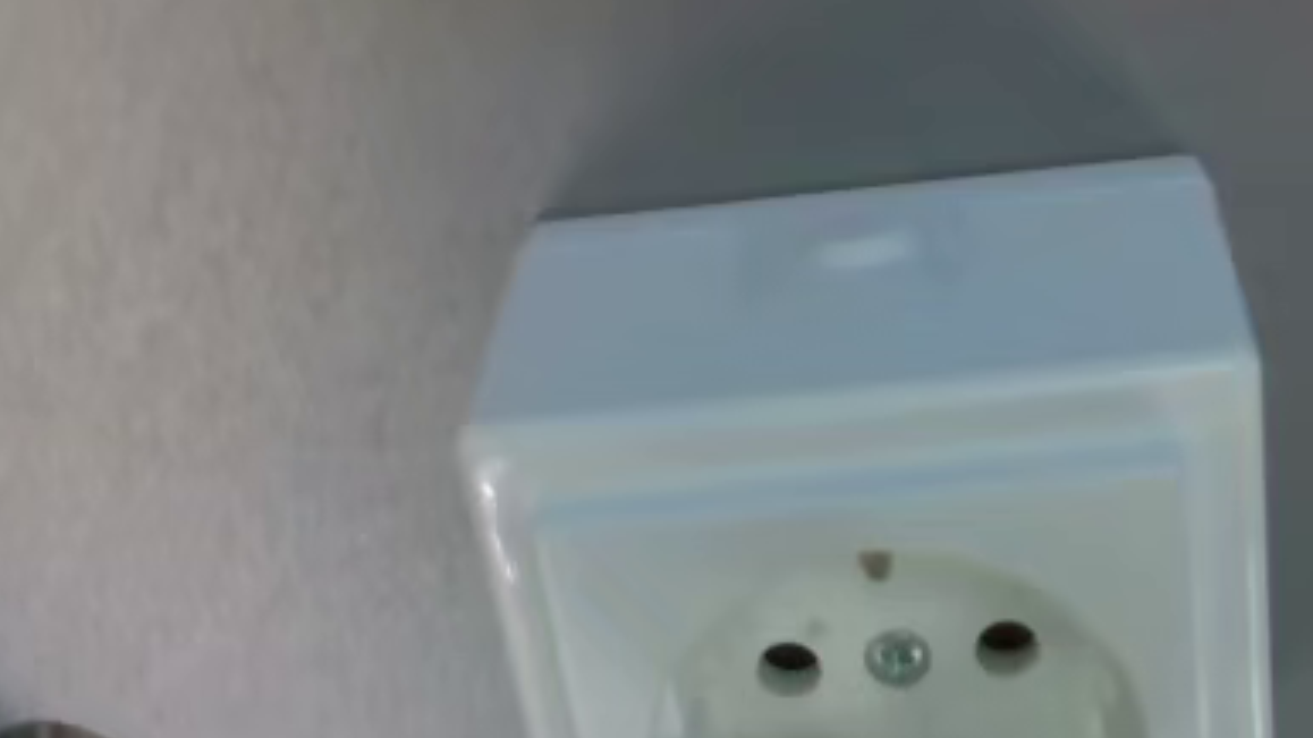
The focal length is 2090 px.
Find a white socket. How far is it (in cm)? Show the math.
Pixel: (848, 433)
Edge pixels: (507, 634), (1262, 569)
Size in the image = √((1262 - 507)² + (634 - 569)²) = 758 px
True size ≈ 5.8 cm
Depth = focal length · true size / size in the image = 2090 · 5.8 / 758 = 16.0 cm
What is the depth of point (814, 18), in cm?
18.4
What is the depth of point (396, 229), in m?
0.20
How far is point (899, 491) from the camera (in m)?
0.15
